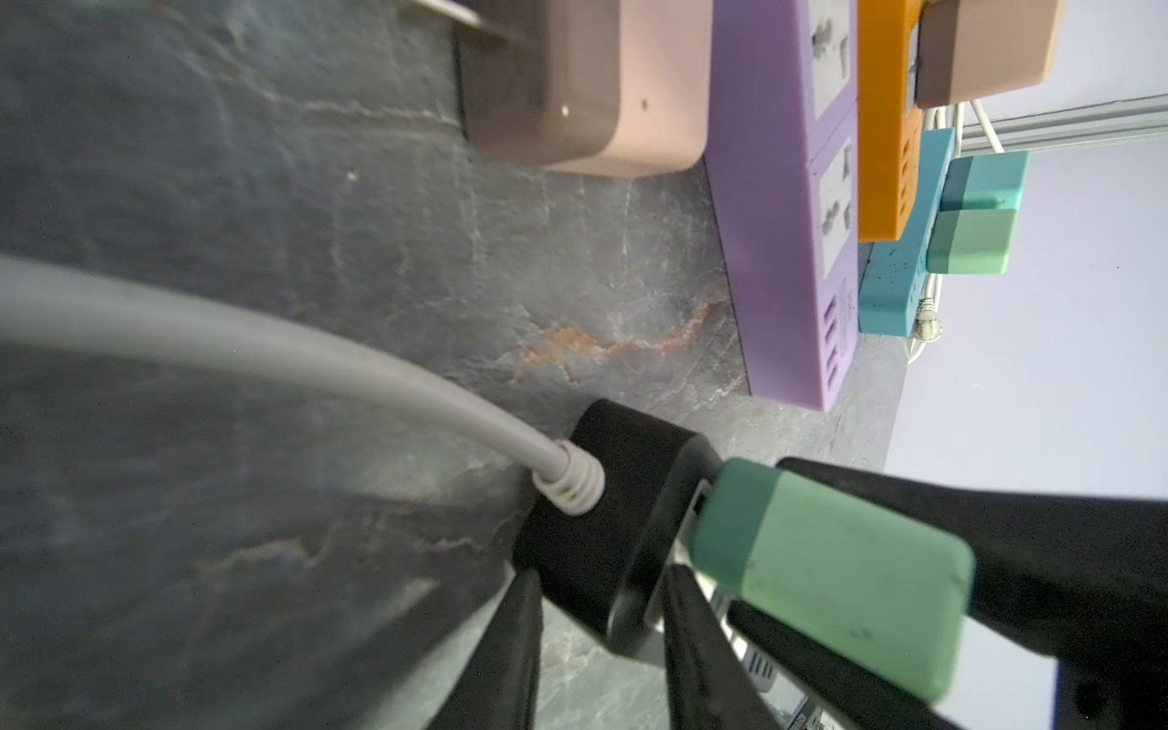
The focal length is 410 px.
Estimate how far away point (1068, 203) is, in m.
0.565
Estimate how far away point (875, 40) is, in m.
0.178
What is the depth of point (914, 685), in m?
0.065
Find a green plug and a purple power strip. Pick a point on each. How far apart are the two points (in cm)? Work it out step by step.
Green plug: at (861, 576), depth ≈ 7.3 cm
Purple power strip: at (776, 150), depth ≈ 11.9 cm
Offset in the image plane ≈ 9.3 cm
Depth offset = 11.9 − 7.3 = 4.6 cm
Distance = √(offset in the image plane² + depth offset²) = √(9.3² + 4.6²) = 10.4 cm
